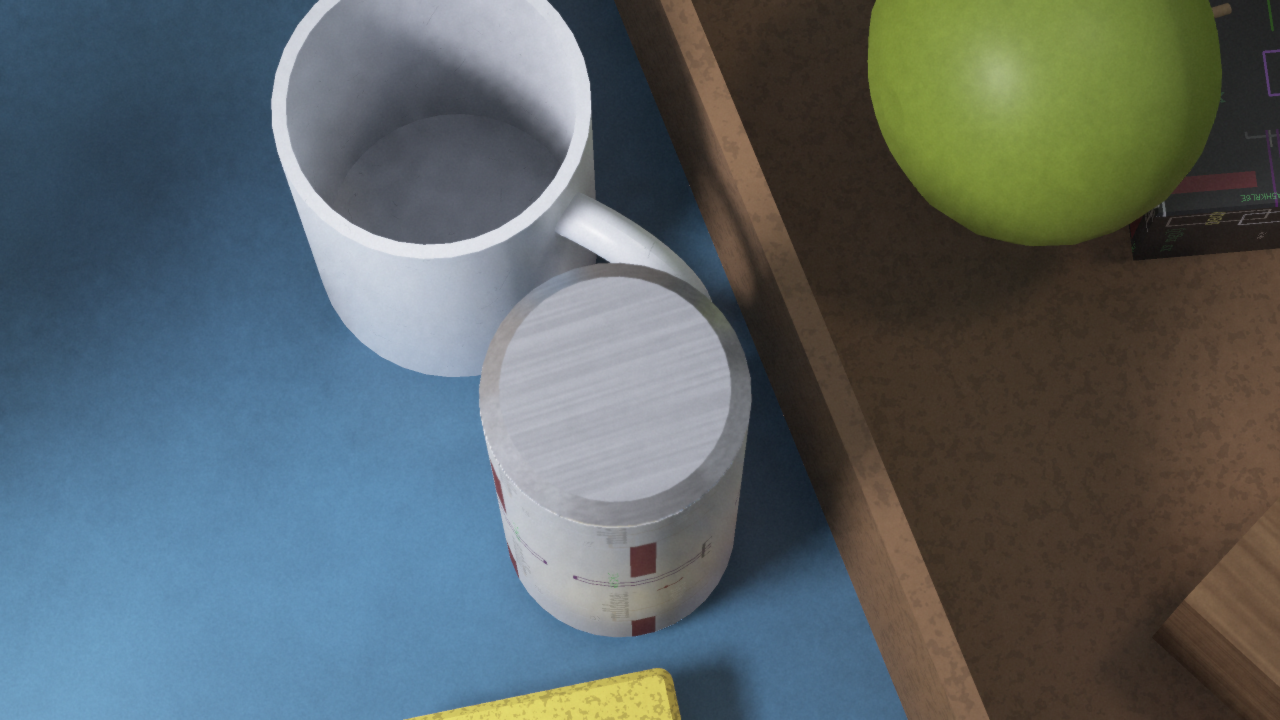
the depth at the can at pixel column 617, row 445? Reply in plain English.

It's 0.647 m away.

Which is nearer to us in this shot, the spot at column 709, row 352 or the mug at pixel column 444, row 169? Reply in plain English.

The spot at column 709, row 352 is closest.

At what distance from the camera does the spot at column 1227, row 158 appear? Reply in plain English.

Somewhere near 0.760 m.

